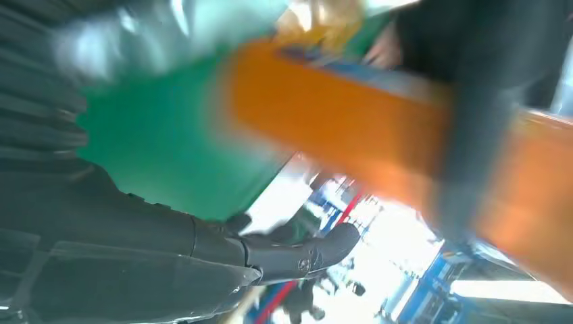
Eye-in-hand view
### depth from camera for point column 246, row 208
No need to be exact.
846 mm, roughly.

